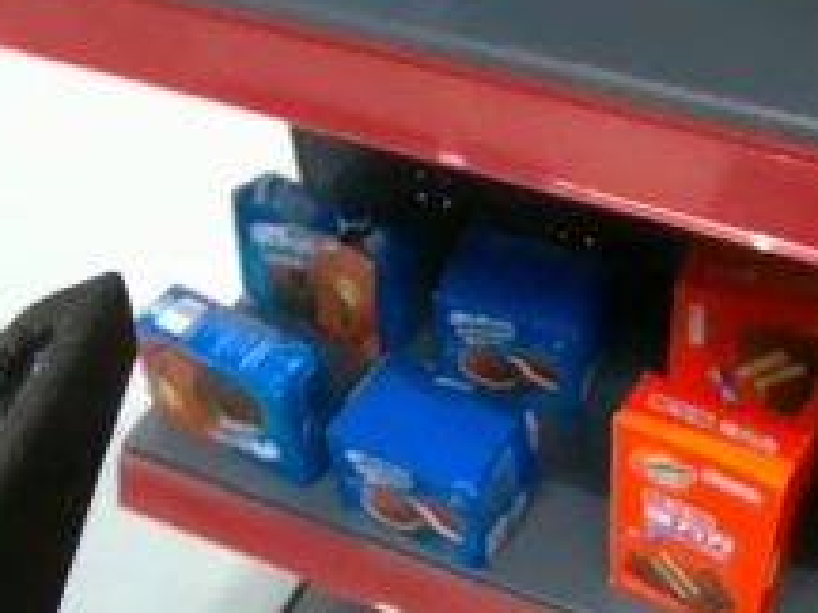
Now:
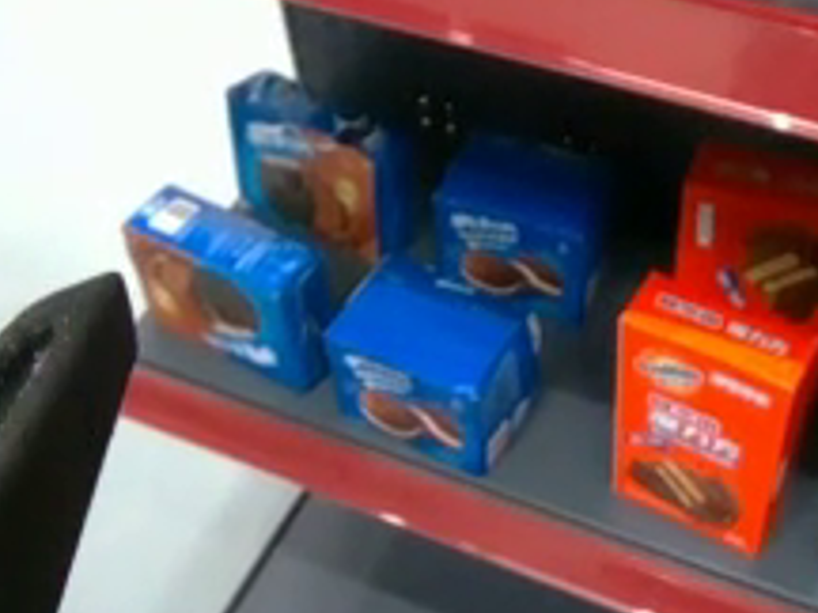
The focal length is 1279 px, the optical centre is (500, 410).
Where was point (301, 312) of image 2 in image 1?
[303, 408]
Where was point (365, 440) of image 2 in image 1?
[365, 532]
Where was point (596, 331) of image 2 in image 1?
[592, 425]
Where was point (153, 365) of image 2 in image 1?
[155, 457]
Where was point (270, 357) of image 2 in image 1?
[273, 452]
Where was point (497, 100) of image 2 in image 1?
[494, 200]
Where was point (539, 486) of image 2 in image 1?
[537, 578]
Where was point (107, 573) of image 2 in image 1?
out of view
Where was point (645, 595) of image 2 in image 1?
out of view
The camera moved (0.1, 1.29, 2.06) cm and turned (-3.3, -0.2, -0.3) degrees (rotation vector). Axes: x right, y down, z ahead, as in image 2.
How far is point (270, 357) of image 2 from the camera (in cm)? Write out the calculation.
Match in image 1: (273, 452)
Lens distortion: small
Corrected for the turn = (273, 452) rotated by (3.3, 0.2, 0.3) degrees = (278, 377)
Disparity in y = 377 - 357 = 20 px
Pixels from centre = 377 - 410 = -33 px
Depth = (focal length × move down - pixels from centre × move ahead) / disparity = (1279 × 1.29 - (-33) × 2.06) / 20 = (1649.91 - (-67.98)) / 20 = 1717.89 / 20 = 85.9 cm
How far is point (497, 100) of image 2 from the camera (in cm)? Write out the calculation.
Match in image 1: (494, 200)
Lens distortion: small
Corrected for the turn = (494, 200) rotated by (3.3, 0.2, 0.3) degrees = (500, 124)
Disparity in y = 124 - 100 = 24 px
Pixels from centre = 124 - 410 = -286 px
Depth = (focal length × move down - pixels from centre × move ahead) / disparity = (1279 × 1.29 - (-286) × 2.06) / 24 = (1649.91 - (-589.16)) / 24 = 2239.07 / 24 = 93.3 cm
